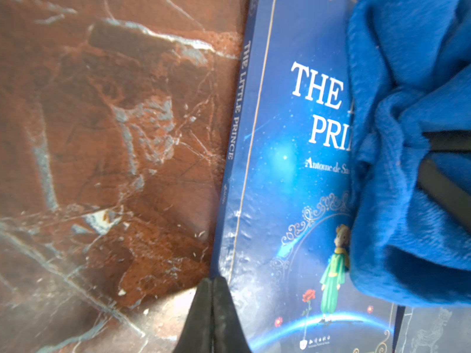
Is the gripper lined up with the book located at 283,232 to within 20 mm?
Answer:
nope
How far must the end effector move forward until its tips are level with the blue cloth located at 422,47 in mm?
Answer:
49 mm
State whether the blue cloth appears left or right of the gripper.
Answer:
right
How much reach is still needed along the approach axis to get level with the book located at 283,232 in mm?
Answer:
23 mm
